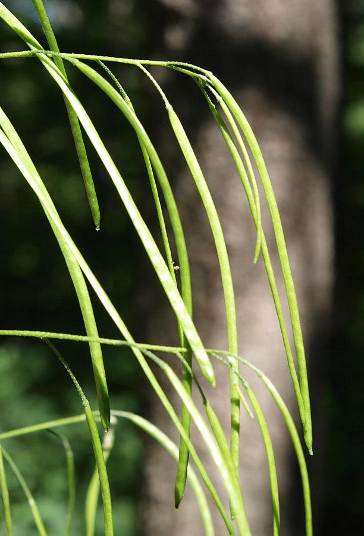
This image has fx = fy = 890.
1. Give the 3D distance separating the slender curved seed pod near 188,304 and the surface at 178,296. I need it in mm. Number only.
6
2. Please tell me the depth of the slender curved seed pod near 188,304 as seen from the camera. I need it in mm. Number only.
160
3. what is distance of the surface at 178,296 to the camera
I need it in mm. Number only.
154
